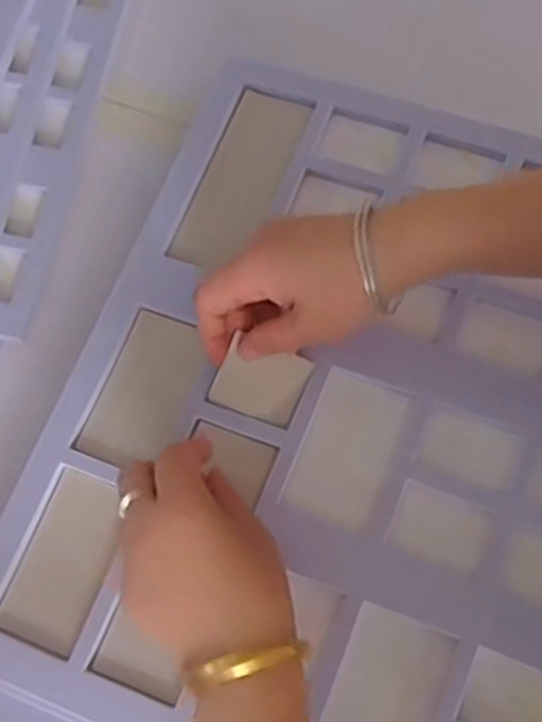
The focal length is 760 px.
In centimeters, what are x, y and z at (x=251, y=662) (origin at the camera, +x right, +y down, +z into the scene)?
(-0.9, 13.3, 32.8)

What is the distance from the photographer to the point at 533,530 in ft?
1.38

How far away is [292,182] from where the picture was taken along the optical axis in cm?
51.8

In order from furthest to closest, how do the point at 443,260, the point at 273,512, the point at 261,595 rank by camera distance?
the point at 273,512 > the point at 443,260 > the point at 261,595

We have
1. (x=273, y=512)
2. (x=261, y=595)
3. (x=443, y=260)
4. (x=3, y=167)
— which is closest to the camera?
(x=261, y=595)

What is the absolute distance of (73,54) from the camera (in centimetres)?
59.1

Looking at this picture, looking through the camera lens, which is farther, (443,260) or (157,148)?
(157,148)

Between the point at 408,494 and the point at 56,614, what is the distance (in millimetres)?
213

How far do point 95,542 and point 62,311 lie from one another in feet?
0.61

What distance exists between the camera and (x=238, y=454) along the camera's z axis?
17.67 inches

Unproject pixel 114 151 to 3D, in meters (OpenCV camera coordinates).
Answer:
(-0.117, -0.156, 0.587)

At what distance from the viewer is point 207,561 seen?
13.39 inches

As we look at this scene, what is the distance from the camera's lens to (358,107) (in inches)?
20.48

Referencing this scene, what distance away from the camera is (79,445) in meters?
0.46

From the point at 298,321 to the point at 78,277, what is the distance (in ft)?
0.72

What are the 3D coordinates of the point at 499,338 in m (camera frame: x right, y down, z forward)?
(0.139, -0.013, 0.462)

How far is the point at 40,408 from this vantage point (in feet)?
1.75

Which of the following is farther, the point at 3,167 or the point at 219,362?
the point at 3,167

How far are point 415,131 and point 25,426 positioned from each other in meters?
0.33

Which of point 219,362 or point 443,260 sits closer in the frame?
point 443,260

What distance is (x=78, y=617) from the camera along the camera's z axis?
16.85 inches

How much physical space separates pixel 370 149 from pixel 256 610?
0.32 metres

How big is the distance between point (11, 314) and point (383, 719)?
355 mm
